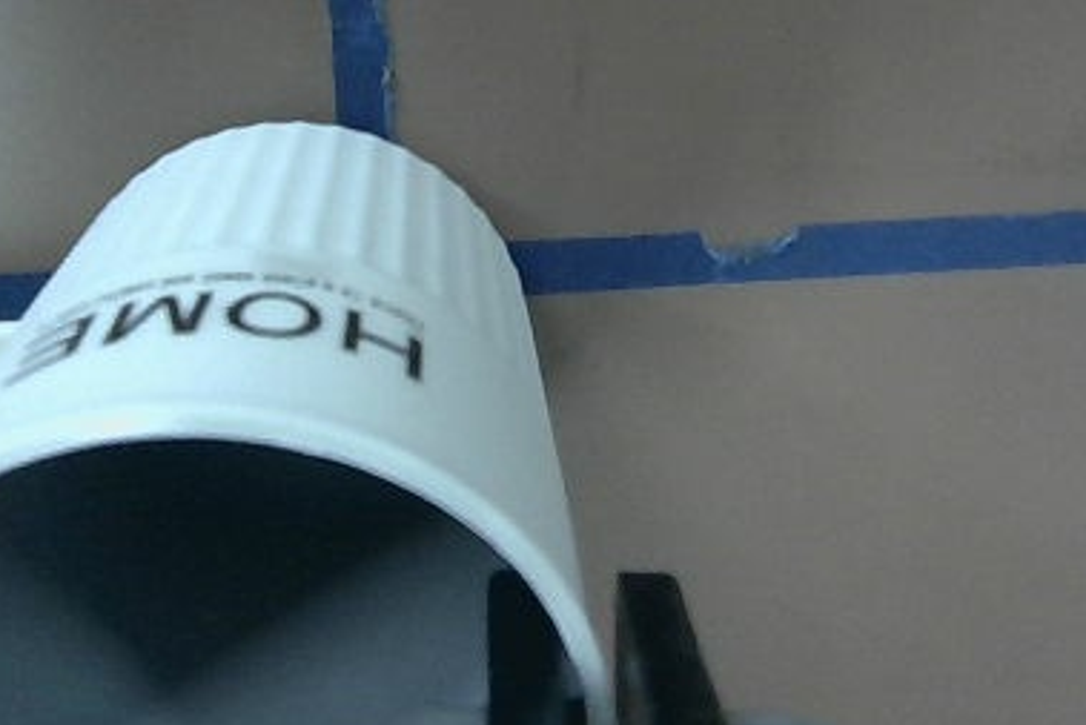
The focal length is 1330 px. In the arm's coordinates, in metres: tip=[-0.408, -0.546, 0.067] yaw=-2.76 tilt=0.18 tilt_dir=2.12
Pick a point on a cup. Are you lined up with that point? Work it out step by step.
Cup: pixel (78, 666)
Going straight down, the gripper lands at: (536, 386)
Gap right in the picture ≈ -0.065 m
Gap up in the picture ≈ -0.008 m
Picture right, in the arm's axes = (cos(yaw), sin(yaw)) = (cos(-2.76), sin(-2.76)) = (-0.928, -0.372)
Picture up, in the arm's axes = (-sin(yaw), cos(yaw)) = (0.372, -0.928)
Move = gap right · picture right + gap up · picture up = -0.065 · (-0.928, -0.372) + (-0.008) · (0.372, -0.928) = (0.057, 0.032) m
Target = tip + move = (-0.408, -0.546) + (0.057, 0.032) = (-0.351, -0.514) m
Length of the move = √(0.057² + 0.032²) = 0.065 m
Lined up (within 0.02 m)? 0.065 ≥ 0.02, so no
